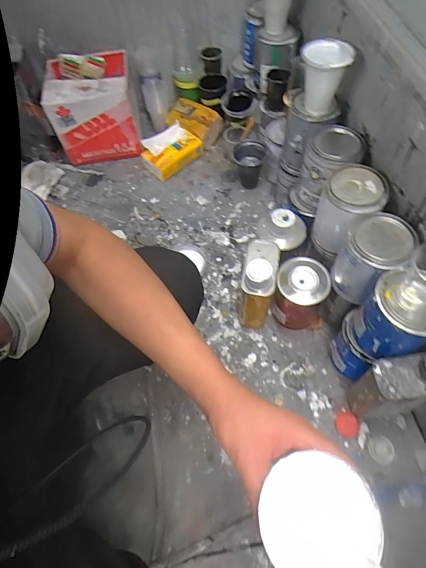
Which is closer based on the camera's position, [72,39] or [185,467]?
[185,467]

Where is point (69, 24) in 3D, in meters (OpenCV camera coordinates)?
(-0.429, -0.776, 1.075)

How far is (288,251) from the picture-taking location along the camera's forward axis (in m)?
0.740

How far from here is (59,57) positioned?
107.9 cm

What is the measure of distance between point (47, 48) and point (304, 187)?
2.923 ft

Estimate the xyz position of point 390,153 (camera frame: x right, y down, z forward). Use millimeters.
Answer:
(310, -227, 627)

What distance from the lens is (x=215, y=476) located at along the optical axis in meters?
0.663

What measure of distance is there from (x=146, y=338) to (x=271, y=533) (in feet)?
0.658

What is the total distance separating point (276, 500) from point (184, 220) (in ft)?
2.571

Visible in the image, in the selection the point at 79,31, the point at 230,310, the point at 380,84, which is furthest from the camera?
the point at 79,31

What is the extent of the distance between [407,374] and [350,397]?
0.166 metres

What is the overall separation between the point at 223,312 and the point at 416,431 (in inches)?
17.62

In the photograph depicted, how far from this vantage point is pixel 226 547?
611 millimetres

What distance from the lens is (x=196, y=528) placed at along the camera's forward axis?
24.36 inches

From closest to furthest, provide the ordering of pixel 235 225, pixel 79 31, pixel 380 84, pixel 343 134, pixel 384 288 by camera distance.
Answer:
1. pixel 384 288
2. pixel 380 84
3. pixel 343 134
4. pixel 235 225
5. pixel 79 31

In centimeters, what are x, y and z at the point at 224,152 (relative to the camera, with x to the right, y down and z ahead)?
(3.5, -40.5, 110.5)

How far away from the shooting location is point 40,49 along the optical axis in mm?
1057

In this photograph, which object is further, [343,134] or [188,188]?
[188,188]

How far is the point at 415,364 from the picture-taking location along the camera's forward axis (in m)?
0.567

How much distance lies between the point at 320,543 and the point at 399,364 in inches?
14.25

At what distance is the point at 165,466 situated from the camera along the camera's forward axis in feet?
2.215

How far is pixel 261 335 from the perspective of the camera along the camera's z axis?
31.24 inches

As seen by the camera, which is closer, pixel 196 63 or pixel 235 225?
pixel 235 225
